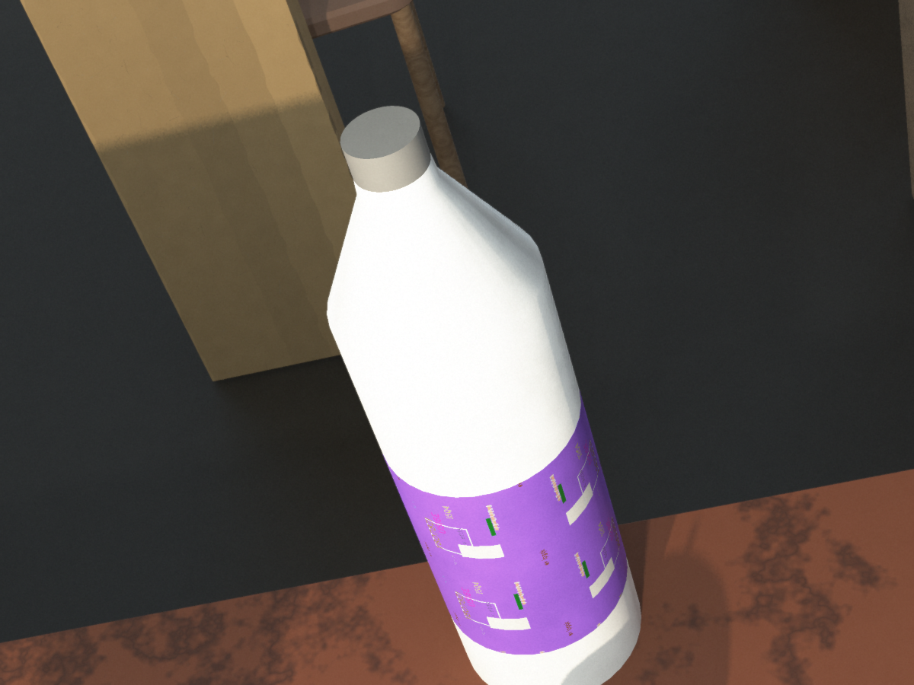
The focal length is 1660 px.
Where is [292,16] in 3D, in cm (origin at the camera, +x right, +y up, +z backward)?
(-19.0, 37.7, -191.1)

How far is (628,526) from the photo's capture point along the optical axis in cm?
84.3

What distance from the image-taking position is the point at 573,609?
0.74 meters

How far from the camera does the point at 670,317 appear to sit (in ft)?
7.19

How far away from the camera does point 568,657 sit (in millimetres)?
758

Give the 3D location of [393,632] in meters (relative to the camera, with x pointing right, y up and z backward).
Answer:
(-0.032, -0.146, -0.832)

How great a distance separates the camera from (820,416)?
2.01 m

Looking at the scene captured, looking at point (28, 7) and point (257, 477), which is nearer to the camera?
point (28, 7)

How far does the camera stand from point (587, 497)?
710 millimetres

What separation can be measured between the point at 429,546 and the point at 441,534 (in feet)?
0.07

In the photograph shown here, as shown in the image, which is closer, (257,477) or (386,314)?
(386,314)

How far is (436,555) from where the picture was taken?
0.72 metres

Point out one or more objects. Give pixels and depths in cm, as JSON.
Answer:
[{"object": "bottle", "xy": [479, 415], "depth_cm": 64.3}]

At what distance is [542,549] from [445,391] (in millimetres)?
109

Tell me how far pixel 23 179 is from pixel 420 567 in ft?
6.89

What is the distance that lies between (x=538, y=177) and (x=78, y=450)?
77.6 cm

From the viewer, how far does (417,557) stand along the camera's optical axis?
2010 millimetres

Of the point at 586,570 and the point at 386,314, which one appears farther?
the point at 586,570
